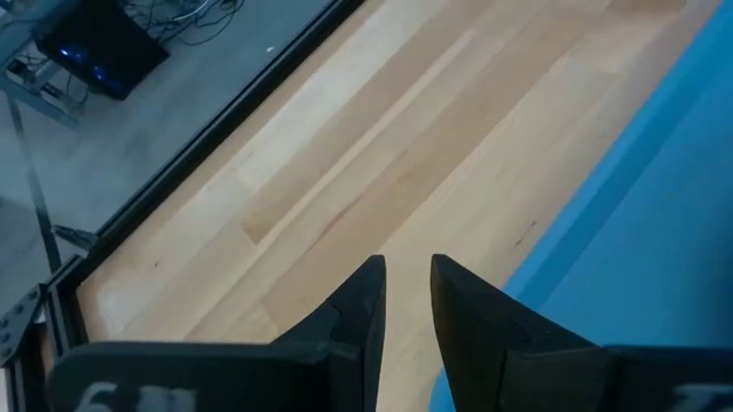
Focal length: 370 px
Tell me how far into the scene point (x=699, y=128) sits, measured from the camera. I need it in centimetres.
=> approximately 24.7cm
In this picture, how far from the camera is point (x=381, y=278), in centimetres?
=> approximately 8.9cm
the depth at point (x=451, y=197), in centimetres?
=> approximately 29.2cm
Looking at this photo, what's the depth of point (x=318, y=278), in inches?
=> approximately 11.9in
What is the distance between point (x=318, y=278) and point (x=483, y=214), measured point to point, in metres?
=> approximately 0.139m
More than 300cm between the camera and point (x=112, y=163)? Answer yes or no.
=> no
